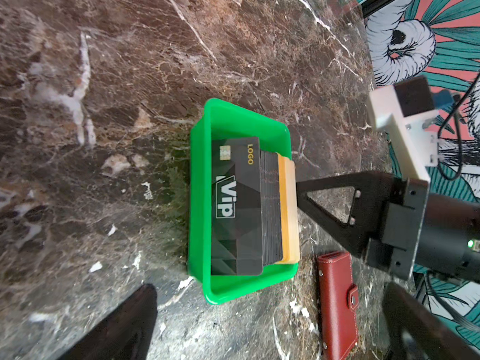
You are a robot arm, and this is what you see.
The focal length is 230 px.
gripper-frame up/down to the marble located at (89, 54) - Up 8 cm
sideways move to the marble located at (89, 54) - Left 12 cm
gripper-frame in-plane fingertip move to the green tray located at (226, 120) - Left 3 cm, then up 3 cm
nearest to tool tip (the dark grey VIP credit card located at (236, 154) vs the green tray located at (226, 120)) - The dark grey VIP credit card
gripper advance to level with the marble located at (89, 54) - 11 cm
